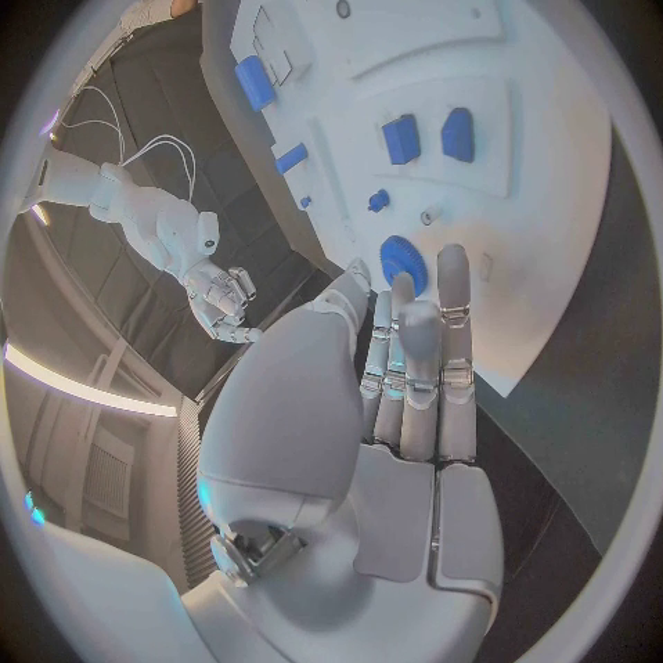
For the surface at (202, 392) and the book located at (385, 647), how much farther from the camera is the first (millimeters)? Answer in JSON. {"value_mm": null}
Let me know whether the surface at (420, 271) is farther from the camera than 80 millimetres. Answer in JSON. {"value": true}
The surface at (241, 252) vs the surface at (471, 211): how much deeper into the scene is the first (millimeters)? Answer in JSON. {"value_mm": 1043}
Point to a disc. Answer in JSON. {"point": [404, 265]}
